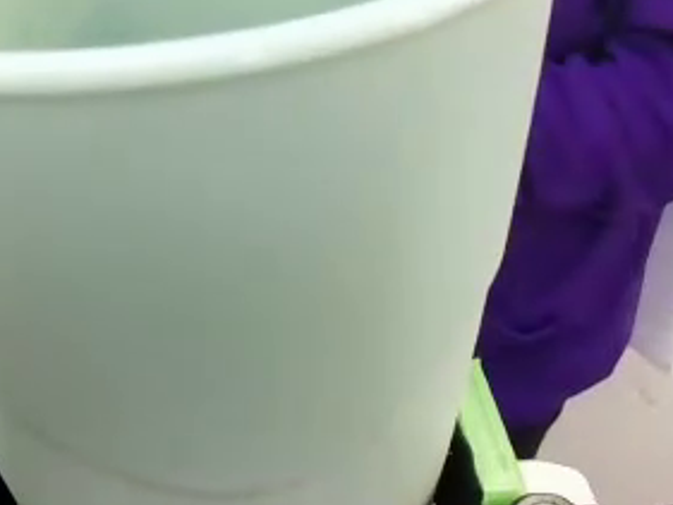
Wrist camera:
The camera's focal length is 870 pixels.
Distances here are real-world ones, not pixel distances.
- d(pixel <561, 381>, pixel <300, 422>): 0.673 m.
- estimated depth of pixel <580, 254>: 0.658 m.
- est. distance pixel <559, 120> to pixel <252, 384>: 0.509 m.
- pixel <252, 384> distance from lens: 0.074 m.
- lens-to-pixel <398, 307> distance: 0.075 m.
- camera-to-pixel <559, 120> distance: 0.550 m.
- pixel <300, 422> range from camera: 0.080 m.
